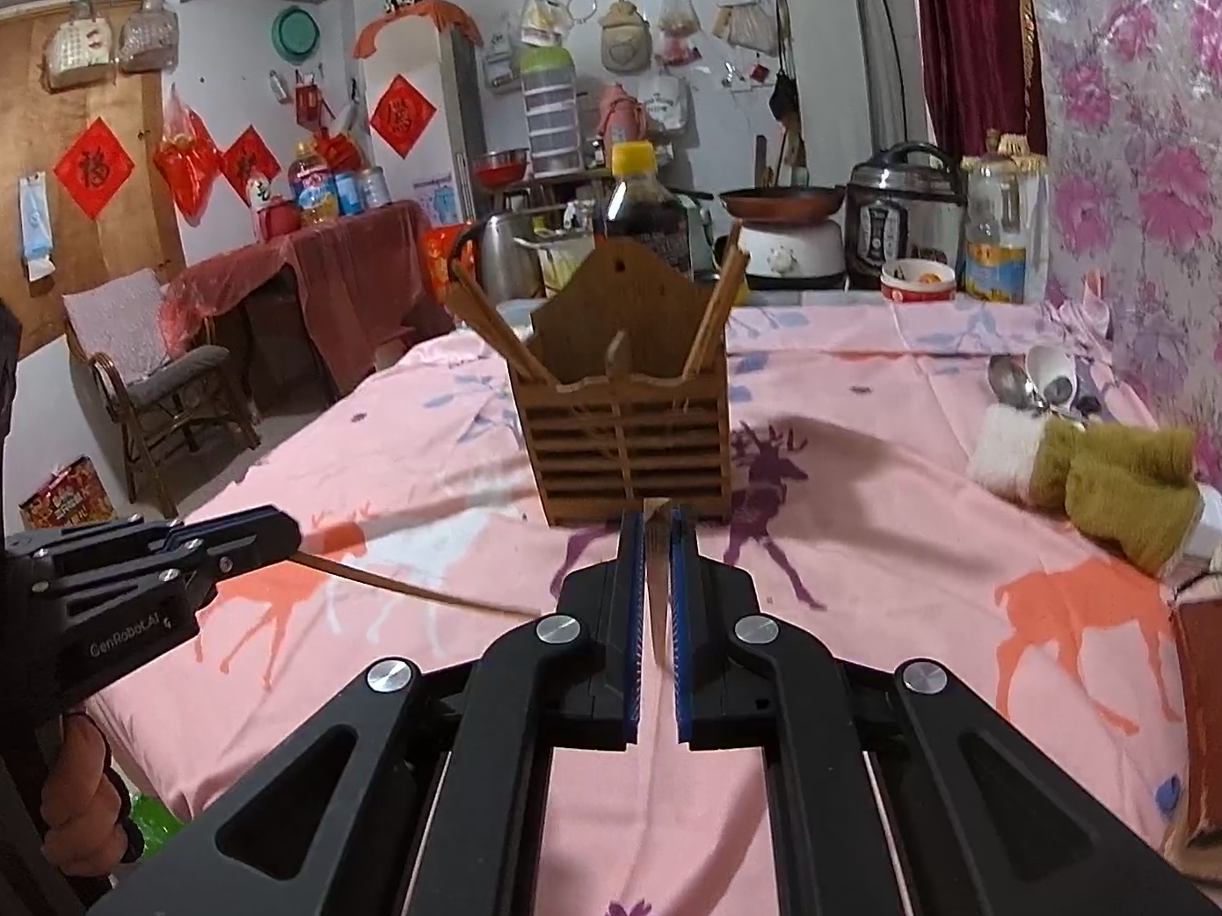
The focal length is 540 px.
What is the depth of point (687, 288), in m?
0.378
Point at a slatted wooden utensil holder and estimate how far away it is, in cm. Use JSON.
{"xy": [621, 432], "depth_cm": 36.3}
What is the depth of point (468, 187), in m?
2.415
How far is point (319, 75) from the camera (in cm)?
233.9
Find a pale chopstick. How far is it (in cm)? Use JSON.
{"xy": [352, 575], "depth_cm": 34.9}
